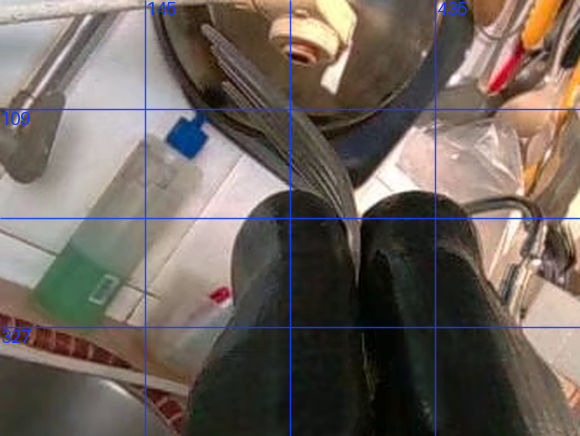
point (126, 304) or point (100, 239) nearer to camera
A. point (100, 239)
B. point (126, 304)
A
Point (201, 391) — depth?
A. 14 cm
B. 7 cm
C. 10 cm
B
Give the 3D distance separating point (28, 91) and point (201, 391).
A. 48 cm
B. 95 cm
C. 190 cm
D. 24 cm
A
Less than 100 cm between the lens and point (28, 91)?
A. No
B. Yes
B
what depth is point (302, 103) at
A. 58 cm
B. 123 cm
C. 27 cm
A
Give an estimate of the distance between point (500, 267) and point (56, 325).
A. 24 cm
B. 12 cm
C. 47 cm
C
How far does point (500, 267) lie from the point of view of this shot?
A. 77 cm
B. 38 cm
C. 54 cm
A
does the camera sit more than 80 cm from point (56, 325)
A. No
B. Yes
A
